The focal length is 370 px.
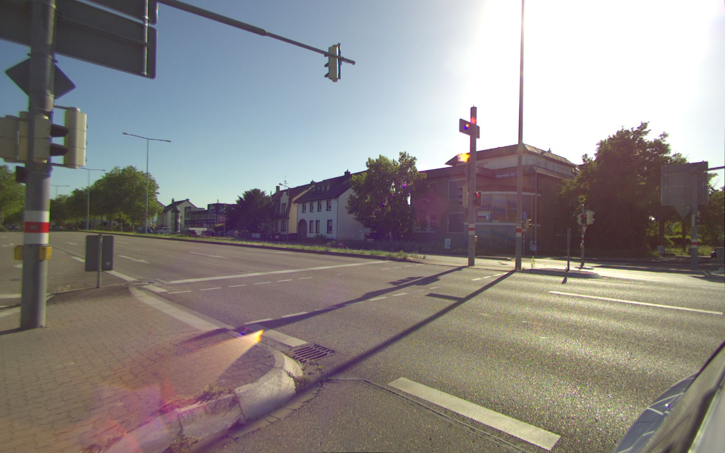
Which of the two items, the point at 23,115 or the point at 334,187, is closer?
the point at 23,115

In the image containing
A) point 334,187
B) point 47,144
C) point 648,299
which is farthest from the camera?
point 334,187

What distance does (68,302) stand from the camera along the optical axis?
703 cm

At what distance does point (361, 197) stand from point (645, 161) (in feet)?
94.6

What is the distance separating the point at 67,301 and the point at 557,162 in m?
53.7

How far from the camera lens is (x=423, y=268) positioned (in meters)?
13.0

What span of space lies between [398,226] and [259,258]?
34632 millimetres

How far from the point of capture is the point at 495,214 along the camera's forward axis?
40.0 m

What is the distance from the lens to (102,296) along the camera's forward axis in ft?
24.6

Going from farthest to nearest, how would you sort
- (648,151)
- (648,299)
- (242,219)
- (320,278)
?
(242,219)
(648,151)
(320,278)
(648,299)

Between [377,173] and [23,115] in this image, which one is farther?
[377,173]

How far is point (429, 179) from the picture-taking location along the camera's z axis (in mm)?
46883

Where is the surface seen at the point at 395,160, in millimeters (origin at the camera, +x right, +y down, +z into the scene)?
(4702, -7397, 46411)

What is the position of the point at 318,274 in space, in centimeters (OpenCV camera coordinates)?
(-119, 154, 1147)

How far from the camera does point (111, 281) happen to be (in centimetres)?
989

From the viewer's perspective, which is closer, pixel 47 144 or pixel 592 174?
pixel 47 144

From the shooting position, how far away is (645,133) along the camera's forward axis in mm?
37651

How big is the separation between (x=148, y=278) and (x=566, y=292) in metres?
10.8

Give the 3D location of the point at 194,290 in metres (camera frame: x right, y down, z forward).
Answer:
(-3.72, 1.51, 8.54)

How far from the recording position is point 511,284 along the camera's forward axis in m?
9.77

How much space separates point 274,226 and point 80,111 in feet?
224

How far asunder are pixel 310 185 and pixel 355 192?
1824cm

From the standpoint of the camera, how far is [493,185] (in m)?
42.1
